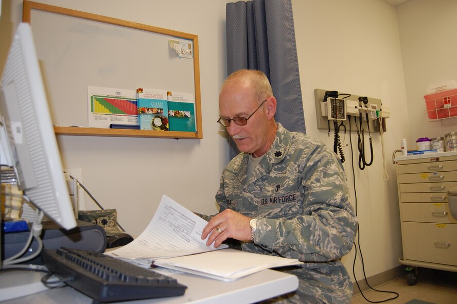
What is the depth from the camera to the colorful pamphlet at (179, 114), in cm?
188.2
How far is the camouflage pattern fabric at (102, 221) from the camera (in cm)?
140.6
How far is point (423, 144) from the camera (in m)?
3.010
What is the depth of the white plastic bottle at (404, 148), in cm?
299.6
